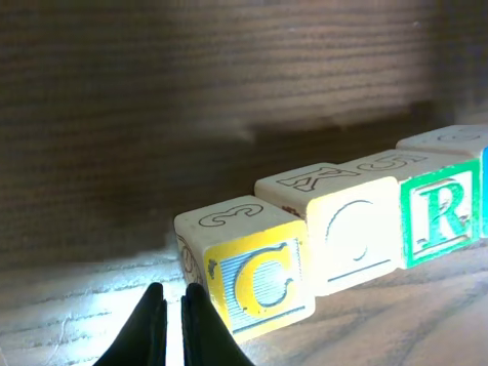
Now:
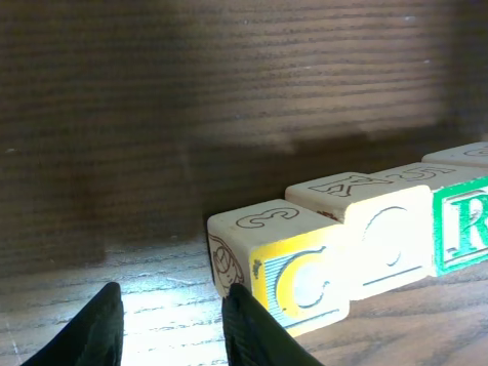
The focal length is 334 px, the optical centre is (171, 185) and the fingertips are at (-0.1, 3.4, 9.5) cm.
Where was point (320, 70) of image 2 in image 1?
[305, 32]
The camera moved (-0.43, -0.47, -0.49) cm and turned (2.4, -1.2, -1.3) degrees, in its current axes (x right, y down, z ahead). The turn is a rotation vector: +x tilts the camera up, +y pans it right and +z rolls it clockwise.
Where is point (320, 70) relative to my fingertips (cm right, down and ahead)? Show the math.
Match in image 1: (305, 32)
Lens distortion: small
Without the rotation = (305, 32) rotated by (-2.4, 1.2, 1.3) degrees = (314, 50)
Disparity in y = 50 - 70 = -20 px
Pixels from centre = 50 - 185 = -135 px
Depth = (focal length * move down - pixels from centre * move ahead) / disparity = (334 * (-0.47) - (-135) * (-0.49)) / (-20) = (-156.98 - 66.15) / (-20) = -223.13 / (-20) = 11.2 cm
Right of the camera = (x - centre x) * depth / focal length = (320 - 171) * 11.2 / 334 = 5.0 cm
Down from the camera = (y - centre y) * depth / focal length = (70 - 185) * 11.2 / 334 = -3.9 cm
Offset = (right, down, depth) - fingertips = (5.0, -3.9, 11.2) - (-0.1, 3.4, 9.5) = (5.1, -7.3, 1.7) cm
Is that point where the fingertips would close? no
